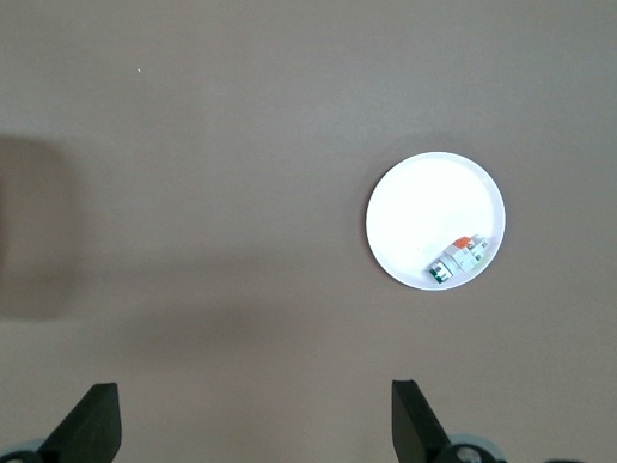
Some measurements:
> The spot at <236, 36> to the spot at <232, 342>, how far, in cm? A rough figure will do. Just the number.
42
> the depth at the spot at <166, 86>, in cm? A rough figure will do. Just the number.
61
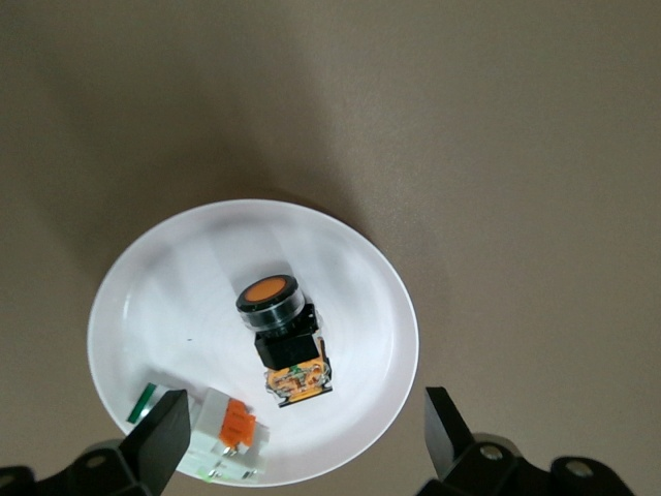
> The spot at <259, 276> to the spot at <95, 365>, how far, in cm? A rough figure will do. Just the number.
10
> the depth at the spot at <201, 268>, in cm? A rough figure will do. Just the number.
22
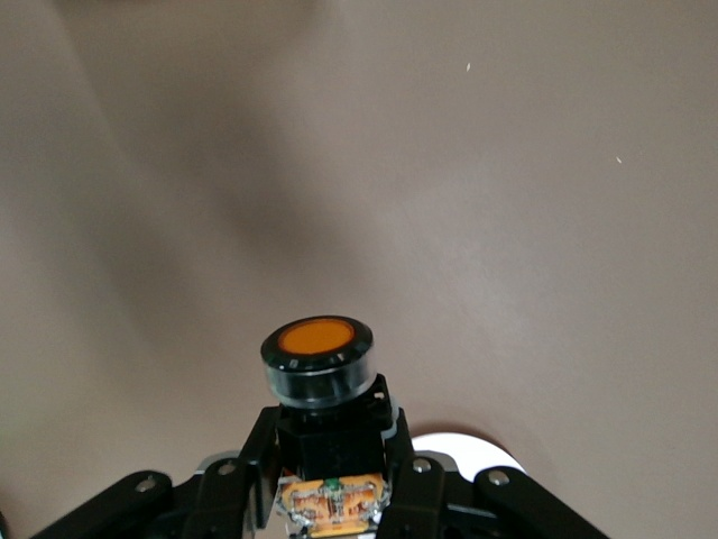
> The spot at <419, 413> to the spot at <434, 166>, how far, in cm? A rough figure will do. Just the number.
25
> the depth at the spot at <480, 136>, in cm? A rough figure will do. Just the number.
41
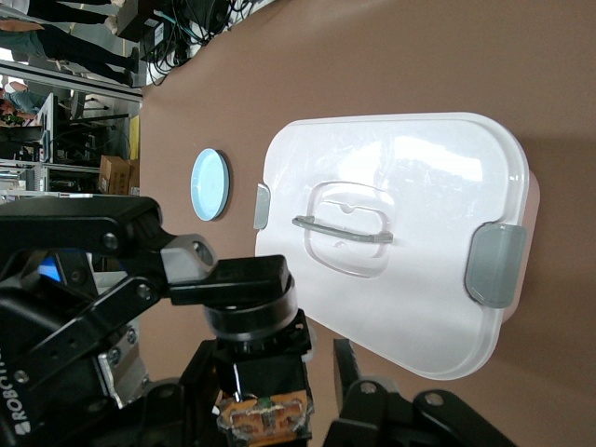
> The spot at <300, 242> to the spot at <408, 416>, how far, in cm? A rough figure will do. Just the number.
35
> the depth at the spot at <300, 242>, in cm? A rough figure will do. Just the number.
45
